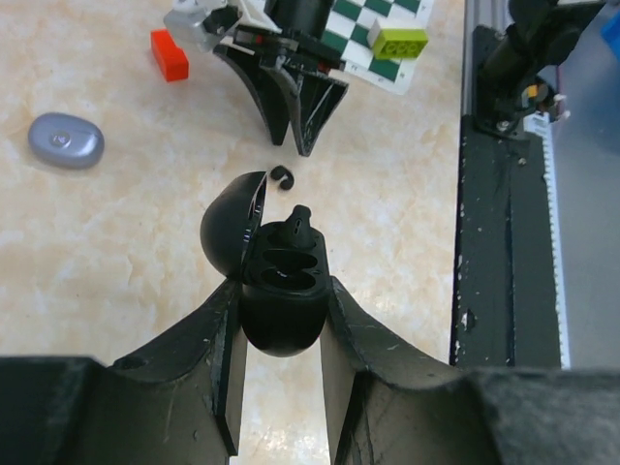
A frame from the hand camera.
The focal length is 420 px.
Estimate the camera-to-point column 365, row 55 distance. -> About 54 centimeters
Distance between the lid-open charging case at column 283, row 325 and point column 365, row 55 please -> About 51 centimeters
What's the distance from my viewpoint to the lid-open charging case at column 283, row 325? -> About 11 centimeters
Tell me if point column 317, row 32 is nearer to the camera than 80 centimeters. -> Yes
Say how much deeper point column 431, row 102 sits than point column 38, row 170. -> About 18 centimeters
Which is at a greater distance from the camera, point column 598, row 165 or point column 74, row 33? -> Point column 598, row 165
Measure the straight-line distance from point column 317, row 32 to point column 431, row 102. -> About 24 centimeters
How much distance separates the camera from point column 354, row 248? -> About 43 centimeters
